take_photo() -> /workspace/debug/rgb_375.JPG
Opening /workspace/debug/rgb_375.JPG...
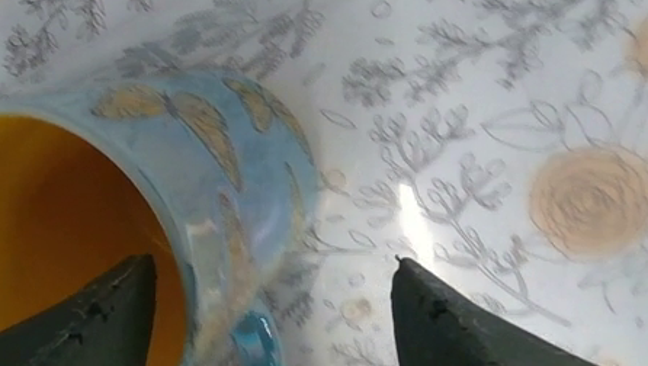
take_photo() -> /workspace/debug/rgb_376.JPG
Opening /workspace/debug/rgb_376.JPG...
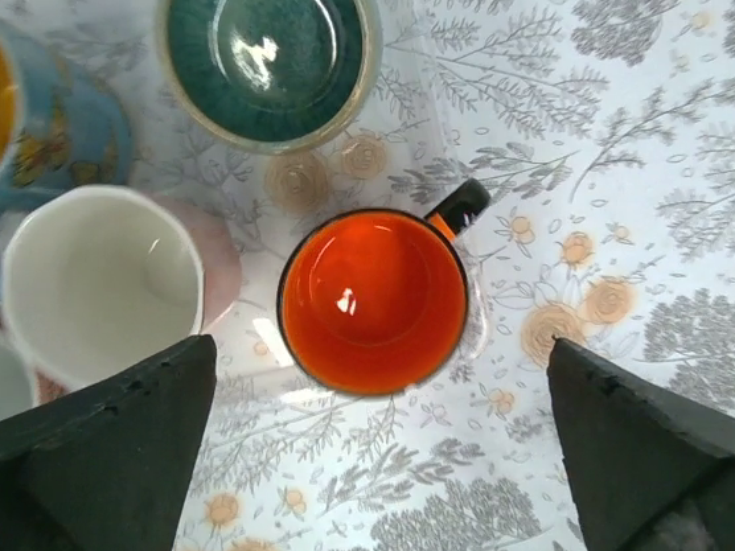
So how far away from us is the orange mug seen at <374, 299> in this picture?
339 mm from the camera.
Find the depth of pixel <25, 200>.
250 mm.
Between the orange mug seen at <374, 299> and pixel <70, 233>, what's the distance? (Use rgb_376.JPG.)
Around 164 mm.
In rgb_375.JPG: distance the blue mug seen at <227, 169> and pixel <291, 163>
Around 49 mm, point to point.
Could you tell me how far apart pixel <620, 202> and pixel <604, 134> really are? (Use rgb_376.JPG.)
About 43 mm apart.
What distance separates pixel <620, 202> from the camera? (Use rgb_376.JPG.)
Somewhere near 345 mm.
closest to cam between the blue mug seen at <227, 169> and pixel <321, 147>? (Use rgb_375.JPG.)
The nearer one is the blue mug seen at <227, 169>.
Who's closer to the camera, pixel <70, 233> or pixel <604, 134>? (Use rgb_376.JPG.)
It's pixel <70, 233>.
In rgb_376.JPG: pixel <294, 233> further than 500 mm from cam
no
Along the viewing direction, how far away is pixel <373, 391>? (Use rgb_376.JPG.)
261 mm or so.
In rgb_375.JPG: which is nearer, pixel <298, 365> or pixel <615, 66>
Pretty sure it's pixel <615, 66>.
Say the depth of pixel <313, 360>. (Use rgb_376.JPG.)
Pixel <313, 360> sits about 273 mm away.
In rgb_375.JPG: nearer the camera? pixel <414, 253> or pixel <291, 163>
The closer one is pixel <291, 163>.
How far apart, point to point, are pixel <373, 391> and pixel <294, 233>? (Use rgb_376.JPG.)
~122 mm
